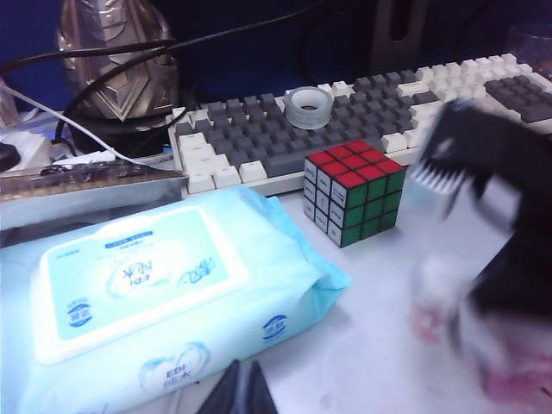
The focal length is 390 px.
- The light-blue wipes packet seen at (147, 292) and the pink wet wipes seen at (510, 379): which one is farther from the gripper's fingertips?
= pink wet wipes
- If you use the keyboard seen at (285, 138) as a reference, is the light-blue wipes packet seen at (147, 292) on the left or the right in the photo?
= left
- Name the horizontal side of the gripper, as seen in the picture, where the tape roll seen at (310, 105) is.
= right
